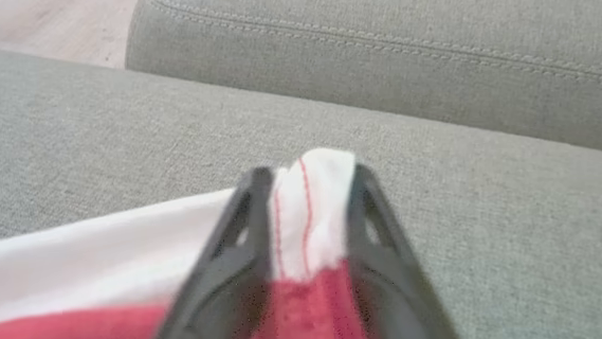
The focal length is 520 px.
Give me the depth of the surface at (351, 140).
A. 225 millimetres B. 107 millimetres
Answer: A.
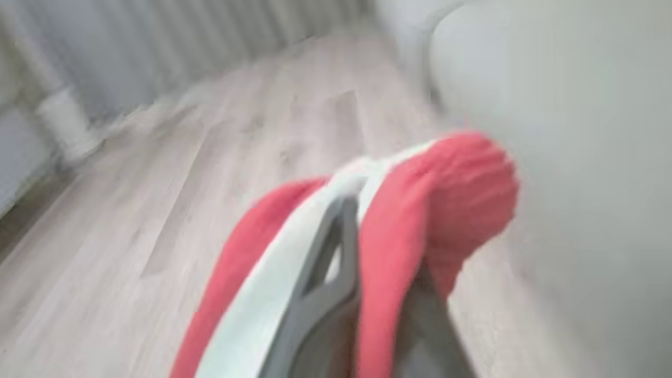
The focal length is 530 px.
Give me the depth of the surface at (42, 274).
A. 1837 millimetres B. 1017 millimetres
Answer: A.
